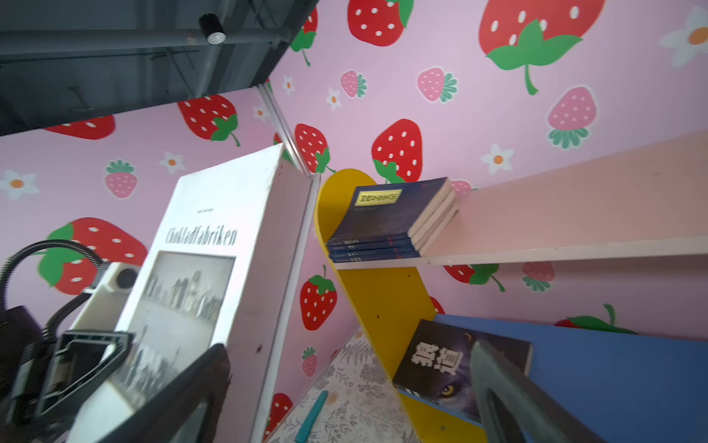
**Would moving the gripper leftward in the image take it from the thick white book at column 212, row 292 toward the navy book at column 389, row 209?**
no

**Turn the image upside down: which of the thick white book at column 212, row 292 or the navy book at column 389, row 209 would now appear higher?**
the thick white book

**If the gripper closed right now aiming at the thick white book at column 212, row 292, on which side of the gripper, from the camera's view, would the thick white book at column 212, row 292 be left behind, right or left?**
left

